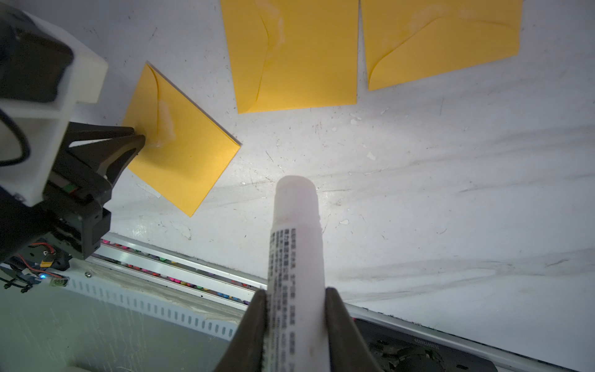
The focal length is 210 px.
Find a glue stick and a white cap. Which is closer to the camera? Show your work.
Glue stick: at (296, 337), depth ≈ 6.8 cm
White cap: at (296, 198), depth ≈ 9.9 cm
Depths: 6.8 < 9.9
Closer to the camera: glue stick
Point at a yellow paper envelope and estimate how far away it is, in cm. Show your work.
Location: (292, 42)
Edge pixels: (229, 56), (356, 56)
Span in the image = 356 − 229 = 127 px
True span ≈ 10.9 cm
Distance from the camera = focal length × true span / span in the image = 210 × 10.9 / 127 = 18.0 cm
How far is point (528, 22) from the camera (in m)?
0.15
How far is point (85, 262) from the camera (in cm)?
30.4
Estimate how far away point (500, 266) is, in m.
0.23
